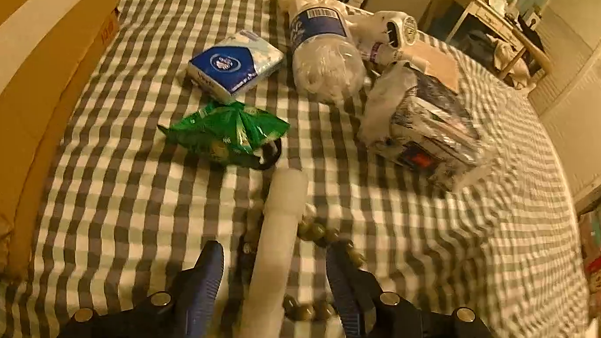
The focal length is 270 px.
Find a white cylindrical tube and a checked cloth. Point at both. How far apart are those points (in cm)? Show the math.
White cylindrical tube: pixel (275, 261), depth ≈ 14.5 cm
Checked cloth: pixel (118, 195), depth ≈ 15.7 cm
Difference across the image ≈ 10.9 cm
Depth difference = 15.7 − 14.5 = 1.2 cm
Straight-line distance = √(difference across the image² + depth difference²) = √(10.9² + 1.2²) = 11.0 cm
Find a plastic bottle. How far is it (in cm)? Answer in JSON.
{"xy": [323, 55], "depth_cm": 20.3}
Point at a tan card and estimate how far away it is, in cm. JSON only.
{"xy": [437, 64], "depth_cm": 26.6}
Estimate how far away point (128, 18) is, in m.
0.24
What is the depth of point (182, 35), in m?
0.24
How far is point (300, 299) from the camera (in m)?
0.15
